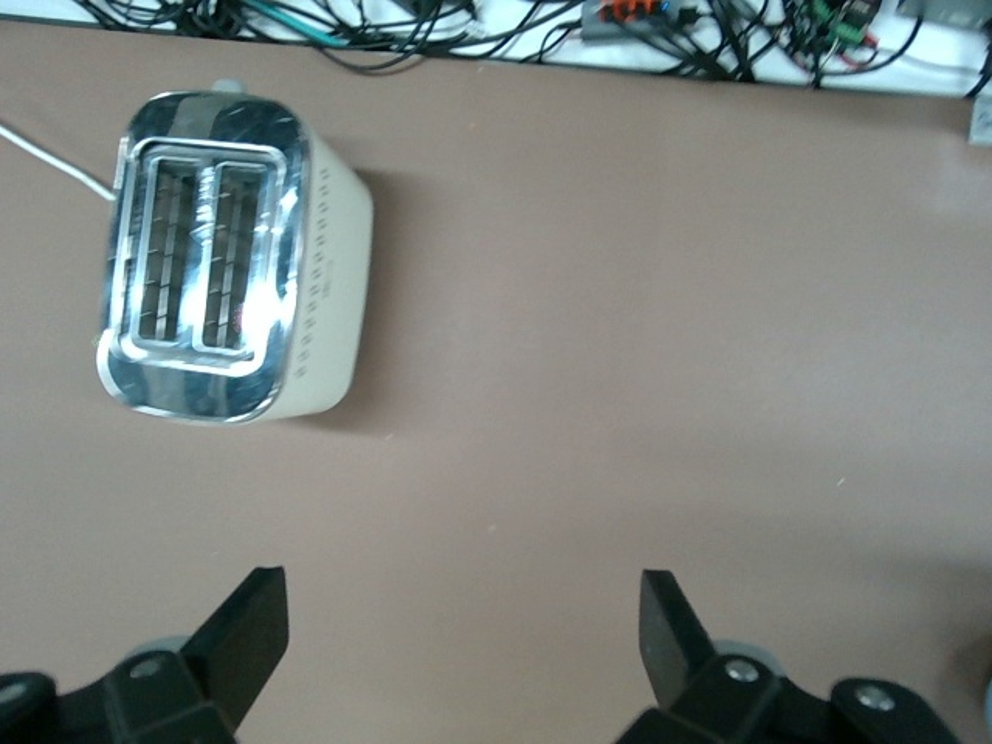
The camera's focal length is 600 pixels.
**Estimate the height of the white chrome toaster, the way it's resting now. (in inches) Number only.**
7

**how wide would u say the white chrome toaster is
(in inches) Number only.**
8

